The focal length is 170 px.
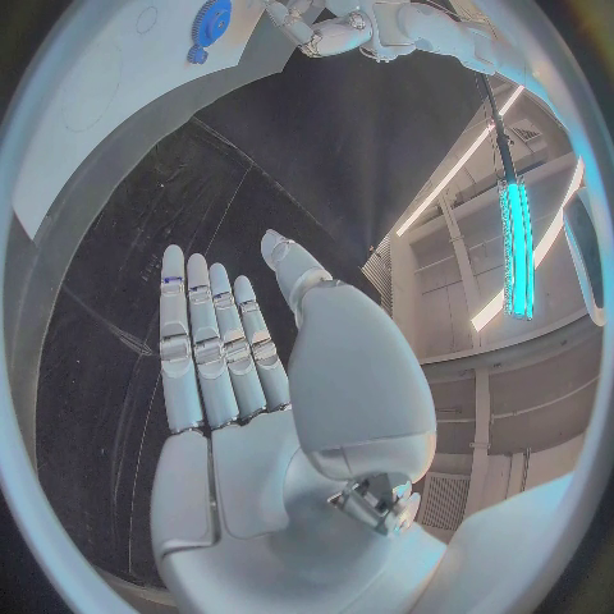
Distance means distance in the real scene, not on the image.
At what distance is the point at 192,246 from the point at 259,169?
1.458ft

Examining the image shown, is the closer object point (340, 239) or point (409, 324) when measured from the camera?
point (340, 239)

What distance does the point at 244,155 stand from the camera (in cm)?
68.8

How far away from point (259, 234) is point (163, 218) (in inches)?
15.98

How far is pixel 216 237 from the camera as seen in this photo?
2.055 feet

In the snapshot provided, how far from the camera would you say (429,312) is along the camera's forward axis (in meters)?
2.295

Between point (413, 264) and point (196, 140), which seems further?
point (413, 264)

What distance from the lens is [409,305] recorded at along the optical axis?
84.46 inches

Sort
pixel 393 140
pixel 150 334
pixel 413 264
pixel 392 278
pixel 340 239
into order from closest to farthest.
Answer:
1. pixel 150 334
2. pixel 393 140
3. pixel 340 239
4. pixel 392 278
5. pixel 413 264

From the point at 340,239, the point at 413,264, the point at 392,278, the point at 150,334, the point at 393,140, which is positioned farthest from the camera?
the point at 413,264

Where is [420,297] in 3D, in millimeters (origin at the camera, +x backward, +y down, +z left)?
(-2509, -122, -2031)

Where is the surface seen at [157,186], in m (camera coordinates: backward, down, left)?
(-0.474, -0.377, 0.557)

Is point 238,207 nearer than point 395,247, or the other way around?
point 238,207

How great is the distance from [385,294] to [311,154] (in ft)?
4.631

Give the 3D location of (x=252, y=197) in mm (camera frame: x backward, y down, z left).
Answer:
(-718, -402, 220)

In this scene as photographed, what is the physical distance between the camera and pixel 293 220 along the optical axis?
0.827 metres

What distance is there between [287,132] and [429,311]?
2786 millimetres

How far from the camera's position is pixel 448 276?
6.911 feet

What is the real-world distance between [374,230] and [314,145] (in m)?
0.576

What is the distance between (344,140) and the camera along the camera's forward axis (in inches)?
25.80

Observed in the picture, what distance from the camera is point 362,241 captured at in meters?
1.057

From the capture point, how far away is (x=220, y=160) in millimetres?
633

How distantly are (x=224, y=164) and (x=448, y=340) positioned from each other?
2887 mm
